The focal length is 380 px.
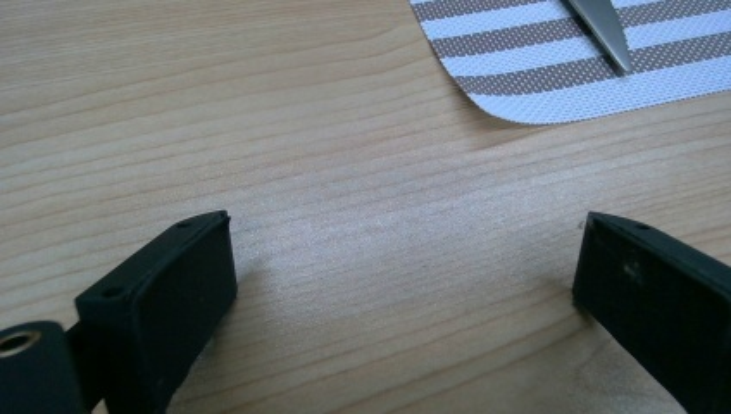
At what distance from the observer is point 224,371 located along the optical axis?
0.296ft

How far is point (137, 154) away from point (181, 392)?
0.074m

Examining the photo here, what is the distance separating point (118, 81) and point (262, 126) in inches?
2.30

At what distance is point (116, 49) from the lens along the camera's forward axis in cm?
14.0

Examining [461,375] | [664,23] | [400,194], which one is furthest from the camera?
[664,23]

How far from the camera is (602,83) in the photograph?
0.131 metres

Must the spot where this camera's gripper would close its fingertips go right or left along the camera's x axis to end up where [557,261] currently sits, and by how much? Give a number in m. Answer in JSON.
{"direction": "right", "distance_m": 0.043}

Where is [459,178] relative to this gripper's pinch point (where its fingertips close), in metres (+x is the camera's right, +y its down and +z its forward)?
(0.019, -0.016, 0.001)

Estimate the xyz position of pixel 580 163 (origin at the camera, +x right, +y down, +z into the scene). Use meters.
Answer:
(0.067, -0.014, 0.117)

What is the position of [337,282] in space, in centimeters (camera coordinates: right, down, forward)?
(-0.8, 2.0, 10.0)

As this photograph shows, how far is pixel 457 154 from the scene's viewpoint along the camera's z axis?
0.118 metres

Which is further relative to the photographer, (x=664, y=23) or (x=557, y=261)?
(x=664, y=23)

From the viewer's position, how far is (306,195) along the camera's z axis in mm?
112

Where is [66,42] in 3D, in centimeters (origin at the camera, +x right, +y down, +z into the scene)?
(-11.5, -6.3, 14.2)

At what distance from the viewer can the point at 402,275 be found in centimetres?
10.1

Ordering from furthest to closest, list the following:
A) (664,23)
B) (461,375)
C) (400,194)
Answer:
1. (664,23)
2. (400,194)
3. (461,375)

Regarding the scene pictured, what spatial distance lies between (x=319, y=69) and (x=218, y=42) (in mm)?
42

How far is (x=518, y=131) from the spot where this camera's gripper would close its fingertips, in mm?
52

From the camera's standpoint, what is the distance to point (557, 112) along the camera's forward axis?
0.408ft

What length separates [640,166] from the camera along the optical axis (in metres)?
0.116

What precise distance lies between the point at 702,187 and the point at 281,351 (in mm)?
131

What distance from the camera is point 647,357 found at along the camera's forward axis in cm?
6.9

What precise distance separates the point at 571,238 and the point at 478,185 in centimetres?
3.0

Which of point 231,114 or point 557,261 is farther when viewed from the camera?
point 231,114

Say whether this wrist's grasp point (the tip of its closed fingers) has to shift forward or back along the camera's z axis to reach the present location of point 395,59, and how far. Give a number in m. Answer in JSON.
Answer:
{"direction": "forward", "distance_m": 0.024}

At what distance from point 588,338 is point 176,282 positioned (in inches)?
3.76
